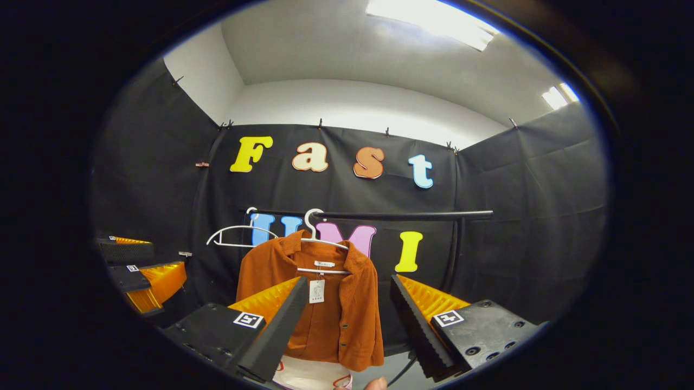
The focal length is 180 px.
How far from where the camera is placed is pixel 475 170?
1.115 meters

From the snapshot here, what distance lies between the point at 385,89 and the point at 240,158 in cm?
199.0

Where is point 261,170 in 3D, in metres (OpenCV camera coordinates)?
(-0.581, -0.215, 1.047)

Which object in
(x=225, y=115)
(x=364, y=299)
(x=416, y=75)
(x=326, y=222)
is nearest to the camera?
(x=364, y=299)

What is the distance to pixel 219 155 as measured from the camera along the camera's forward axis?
987mm

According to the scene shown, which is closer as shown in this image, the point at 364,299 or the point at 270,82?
the point at 364,299

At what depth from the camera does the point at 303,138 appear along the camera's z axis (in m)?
1.166

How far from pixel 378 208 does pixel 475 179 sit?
2.764 feet

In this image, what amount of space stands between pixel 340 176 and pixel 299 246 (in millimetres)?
765

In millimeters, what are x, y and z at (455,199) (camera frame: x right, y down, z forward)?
(850, -1, 1192)

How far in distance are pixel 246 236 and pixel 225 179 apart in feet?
1.536

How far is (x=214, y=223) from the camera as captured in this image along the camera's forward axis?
902 mm

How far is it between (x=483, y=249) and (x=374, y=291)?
2.948 feet

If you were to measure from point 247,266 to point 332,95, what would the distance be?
6.494ft

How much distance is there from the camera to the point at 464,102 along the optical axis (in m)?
2.004

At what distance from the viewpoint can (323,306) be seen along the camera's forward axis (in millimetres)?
429

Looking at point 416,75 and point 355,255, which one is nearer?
point 355,255

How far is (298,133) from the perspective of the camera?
3.847 ft

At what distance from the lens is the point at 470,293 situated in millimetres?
778

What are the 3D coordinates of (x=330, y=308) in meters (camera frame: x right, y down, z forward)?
(-0.055, 0.378, 0.429)

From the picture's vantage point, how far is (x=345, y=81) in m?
1.784

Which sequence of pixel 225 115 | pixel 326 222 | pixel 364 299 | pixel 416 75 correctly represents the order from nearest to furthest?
pixel 364 299 < pixel 326 222 < pixel 225 115 < pixel 416 75

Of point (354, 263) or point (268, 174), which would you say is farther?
point (268, 174)
